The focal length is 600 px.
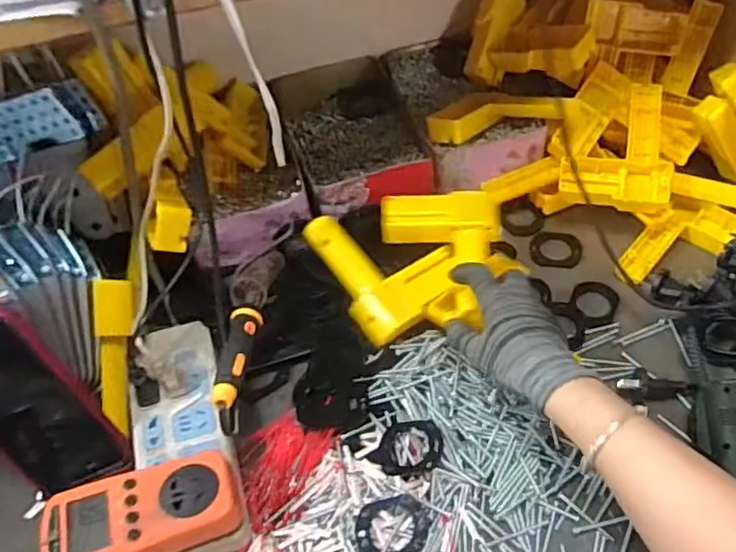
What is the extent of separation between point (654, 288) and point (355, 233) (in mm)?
341

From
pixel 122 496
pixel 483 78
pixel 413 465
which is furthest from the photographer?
pixel 483 78

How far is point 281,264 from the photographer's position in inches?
24.50

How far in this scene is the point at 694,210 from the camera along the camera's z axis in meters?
0.656

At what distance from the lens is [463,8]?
0.768 meters

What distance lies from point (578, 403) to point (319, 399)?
243 mm

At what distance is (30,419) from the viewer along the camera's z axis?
71.1 centimetres

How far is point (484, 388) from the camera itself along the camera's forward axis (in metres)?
0.527

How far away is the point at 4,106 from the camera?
586mm

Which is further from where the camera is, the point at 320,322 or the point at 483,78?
the point at 483,78

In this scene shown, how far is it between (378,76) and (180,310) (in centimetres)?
37.5

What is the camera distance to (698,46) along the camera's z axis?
0.691 metres

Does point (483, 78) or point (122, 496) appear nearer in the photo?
point (122, 496)

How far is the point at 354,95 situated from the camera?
31.37 inches

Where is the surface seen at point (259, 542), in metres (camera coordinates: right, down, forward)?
(-0.086, 0.217, 0.480)

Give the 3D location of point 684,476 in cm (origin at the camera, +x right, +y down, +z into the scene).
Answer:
(21.0, 13.2, 35.6)

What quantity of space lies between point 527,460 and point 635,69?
0.486m

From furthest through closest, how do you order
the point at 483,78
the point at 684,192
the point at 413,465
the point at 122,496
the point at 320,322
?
the point at 483,78
the point at 684,192
the point at 320,322
the point at 413,465
the point at 122,496

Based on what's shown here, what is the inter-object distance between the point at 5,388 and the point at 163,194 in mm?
283

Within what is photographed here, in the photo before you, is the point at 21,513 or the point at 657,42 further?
the point at 657,42

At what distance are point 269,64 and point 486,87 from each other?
27.5cm

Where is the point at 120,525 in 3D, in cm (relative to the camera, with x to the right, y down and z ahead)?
(-17.3, 18.0, 44.1)

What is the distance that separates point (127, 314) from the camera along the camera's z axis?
564mm
